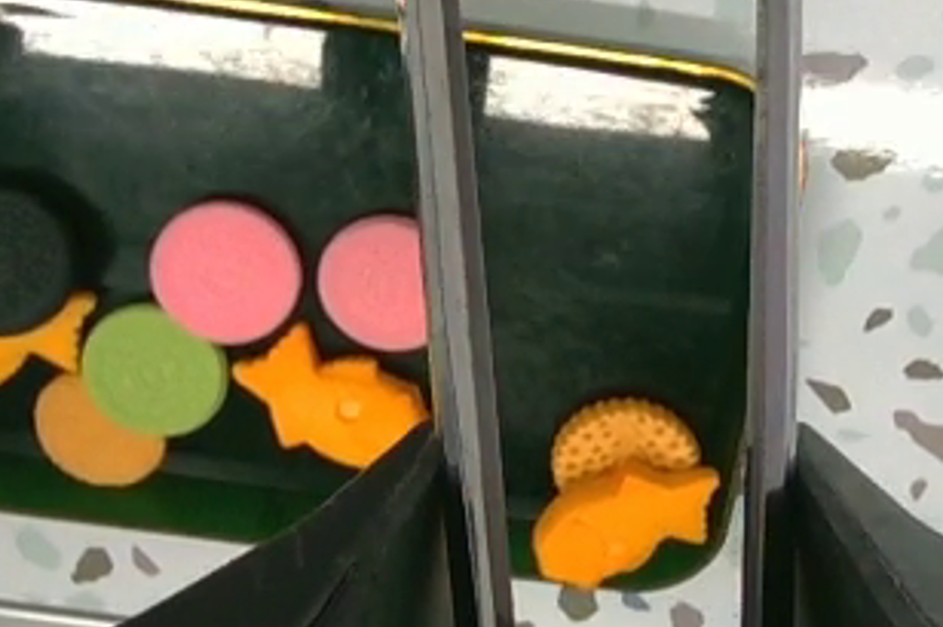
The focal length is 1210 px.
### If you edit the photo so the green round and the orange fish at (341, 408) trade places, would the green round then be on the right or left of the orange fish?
right

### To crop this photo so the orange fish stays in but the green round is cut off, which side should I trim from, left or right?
left

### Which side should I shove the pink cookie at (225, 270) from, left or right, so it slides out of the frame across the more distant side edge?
left

